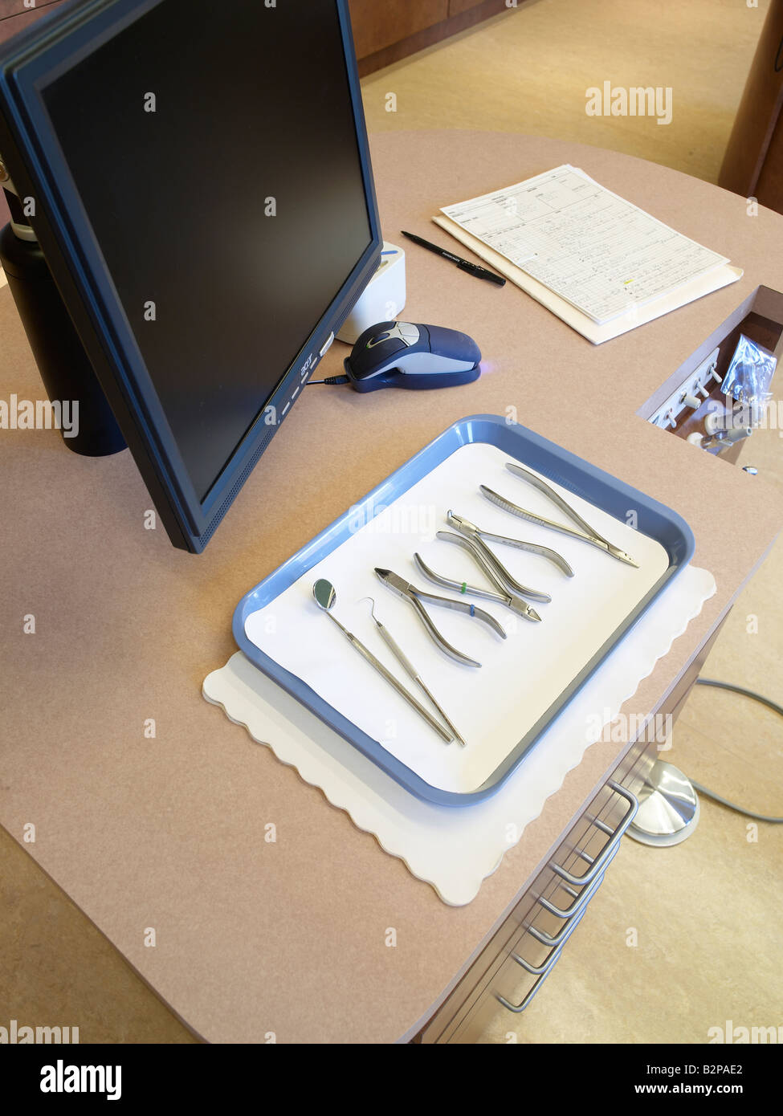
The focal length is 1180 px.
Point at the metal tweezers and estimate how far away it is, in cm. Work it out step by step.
Position in the image: (564, 508)
Edge pixels: (482, 484), (638, 565)
Apparent span = √((638 − 482)² + (565 − 484)²) = 176 px
Real span ≈ 14.2 cm
Distance = focal length × real span ÷ apparent span = 1180 × 14.2 ÷ 176 = 95.2 cm
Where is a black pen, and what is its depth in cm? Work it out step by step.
Position in the image: (457, 260)
Edge pixels: (401, 231), (505, 285)
Apparent span = √((505 − 401)² + (285 − 231)²) = 117 px
Real span ≈ 11.8 cm
Distance = focal length × real span ÷ apparent span = 1180 × 11.8 ÷ 117 = 119.0 cm
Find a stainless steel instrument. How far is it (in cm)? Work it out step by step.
Position in the image: (411, 670)
Edge pixels: (366, 598), (463, 747)
Apparent span = √((463 − 366)² + (747 − 598)²) = 178 px
Real span ≈ 12.9 cm
Distance = focal length × real span ÷ apparent span = 1180 × 12.9 ÷ 178 = 85.5 cm
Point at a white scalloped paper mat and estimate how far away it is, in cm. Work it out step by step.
Position in the image: (476, 824)
Edge pixels: (306, 780), (713, 592)
Apparent span = √((713 − 306)² + (780 − 592)²) = 448 px
Real span ≈ 31.1 cm
Distance = focal length × real span ÷ apparent span = 1180 × 31.1 ÷ 448 = 81.9 cm
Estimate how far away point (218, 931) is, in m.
0.76
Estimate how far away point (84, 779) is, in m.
0.82
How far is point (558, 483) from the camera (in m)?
0.99
